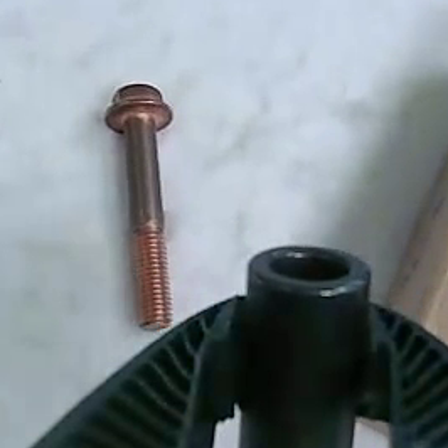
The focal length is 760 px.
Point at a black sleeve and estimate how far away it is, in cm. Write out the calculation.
Location: (307, 393)
Opposite edges: (241, 367), (365, 378)
Size in the image = sqrt((365 - 241)**2 + (378 - 367)**2) = 124 px
Real size ~ 2.0 cm
Distance = focal length * real size / size in the image = 760 * 2.0 / 124 = 12.3 cm
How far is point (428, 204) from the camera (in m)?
0.249
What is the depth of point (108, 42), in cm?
25.3
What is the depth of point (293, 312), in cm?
11.6
